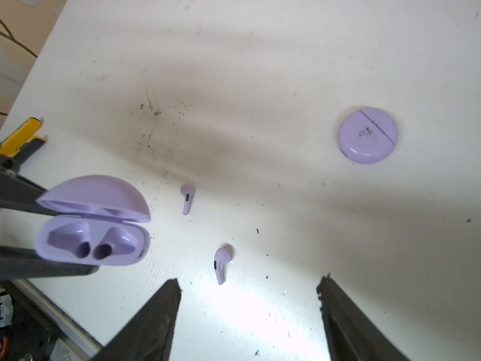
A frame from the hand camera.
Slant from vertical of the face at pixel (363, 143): 81°
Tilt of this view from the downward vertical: 22°
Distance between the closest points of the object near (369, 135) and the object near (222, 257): 14 cm
